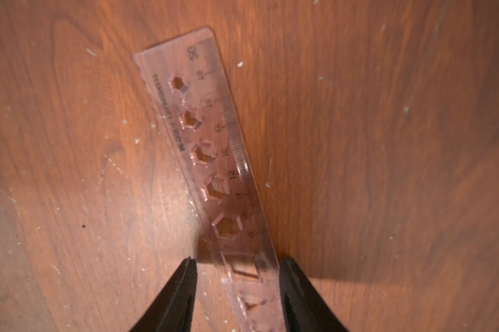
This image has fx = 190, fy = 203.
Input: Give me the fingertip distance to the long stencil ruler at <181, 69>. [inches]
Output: 3.6
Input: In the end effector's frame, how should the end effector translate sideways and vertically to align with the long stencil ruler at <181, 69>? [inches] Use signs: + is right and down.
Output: -1.0, -3.4
